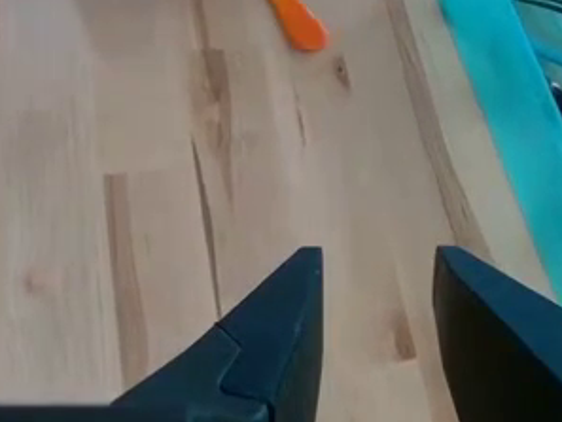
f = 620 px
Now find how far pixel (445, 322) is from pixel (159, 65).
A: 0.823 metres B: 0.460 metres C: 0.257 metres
C: 0.257 metres
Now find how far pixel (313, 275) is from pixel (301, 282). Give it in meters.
0.005 metres.
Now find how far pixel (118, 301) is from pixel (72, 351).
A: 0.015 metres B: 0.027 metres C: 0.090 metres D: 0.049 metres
B: 0.027 metres
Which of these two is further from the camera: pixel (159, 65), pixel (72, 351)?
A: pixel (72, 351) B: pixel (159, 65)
B: pixel (159, 65)
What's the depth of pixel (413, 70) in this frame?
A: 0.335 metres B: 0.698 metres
A: 0.335 metres
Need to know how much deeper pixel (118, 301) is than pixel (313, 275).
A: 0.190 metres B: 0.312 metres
A: 0.190 metres
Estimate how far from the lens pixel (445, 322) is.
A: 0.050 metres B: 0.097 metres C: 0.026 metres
B: 0.097 metres
